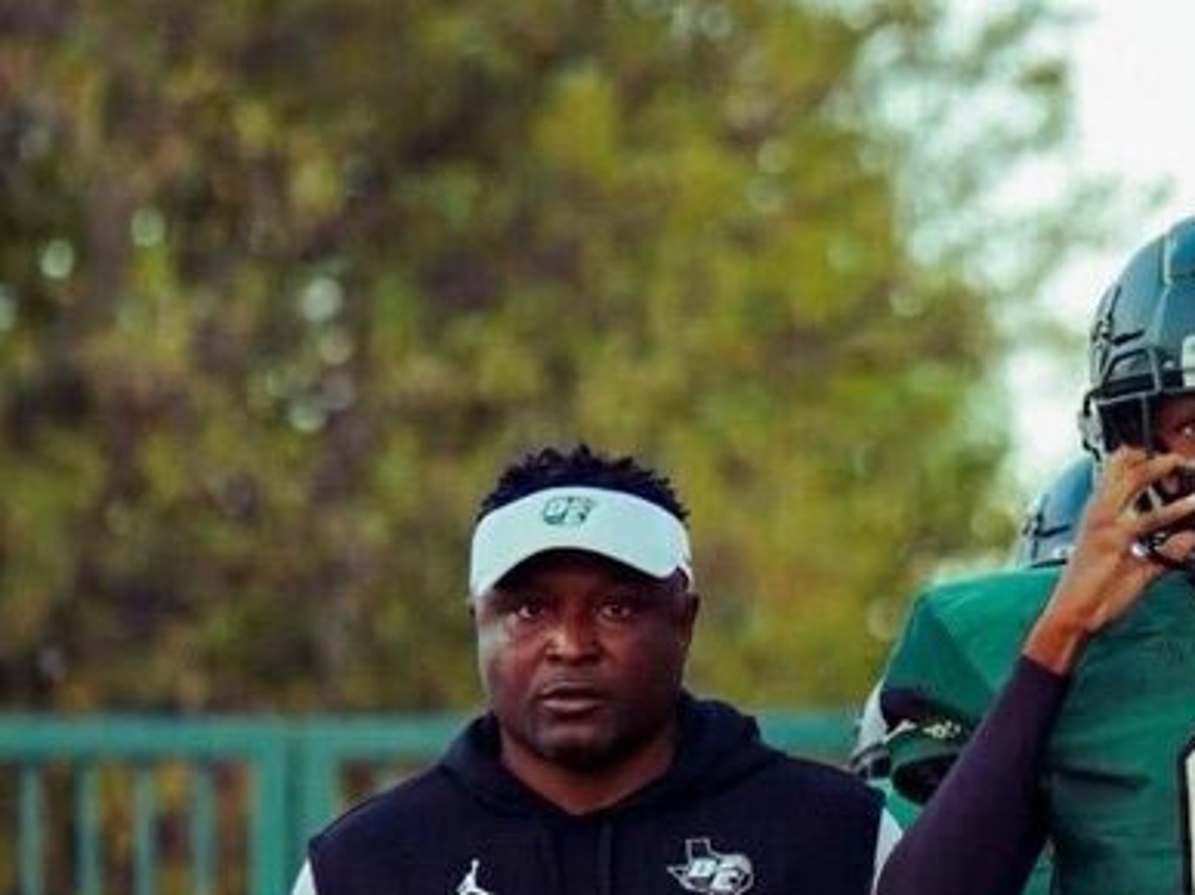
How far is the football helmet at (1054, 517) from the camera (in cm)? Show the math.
Edge pixels: (1078, 453), (1035, 567)
Actual span ~ 14.3 cm
Span in the image = sqrt((1078 - 1035)**2 + (567 - 453)**2) = 122 px
Focal length ~ 11990 px
Depth = focal length * actual span / span in the image = 11990 * 14.3 / 122 = 1405.4 cm
